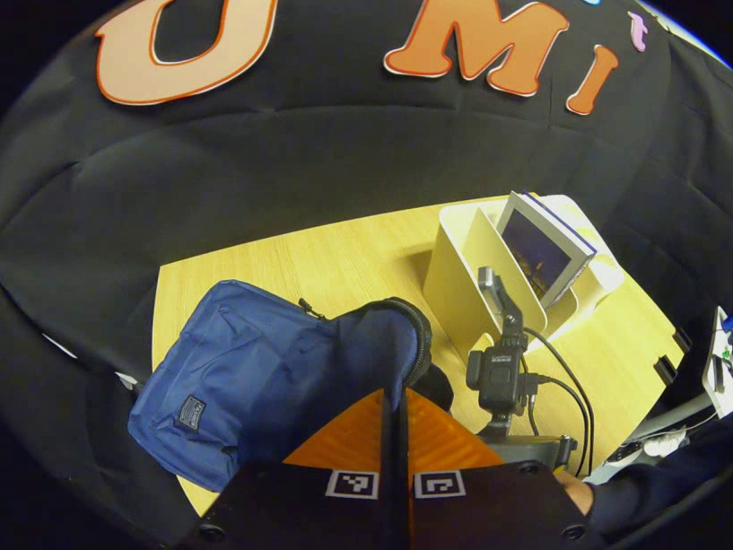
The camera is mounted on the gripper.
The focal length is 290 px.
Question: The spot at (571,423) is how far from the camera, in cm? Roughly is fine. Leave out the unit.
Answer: 34

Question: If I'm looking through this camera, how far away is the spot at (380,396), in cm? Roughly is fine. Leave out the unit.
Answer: 13

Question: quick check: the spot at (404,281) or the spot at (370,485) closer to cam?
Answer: spot at (370,485)

